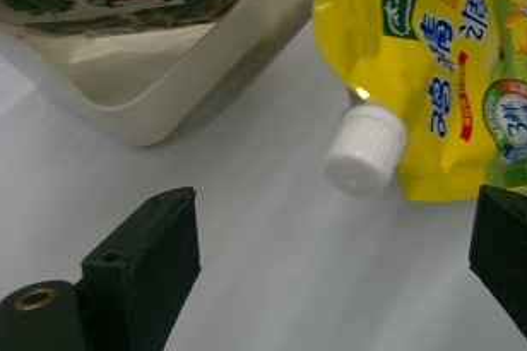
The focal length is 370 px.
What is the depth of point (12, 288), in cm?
21.0
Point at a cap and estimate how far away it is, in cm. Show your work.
Position in the image: (367, 149)
Edge pixels: (350, 194), (382, 106)
Size in pixels = sqrt((382 - 350)^2 + (194 - 106)^2) = 94 px
Real size: about 2.7 cm
Depth = focal length * real size / size in pixels = 370 * 2.7 / 94 = 10.6 cm
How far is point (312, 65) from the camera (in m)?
0.276
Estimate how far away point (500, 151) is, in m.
0.164
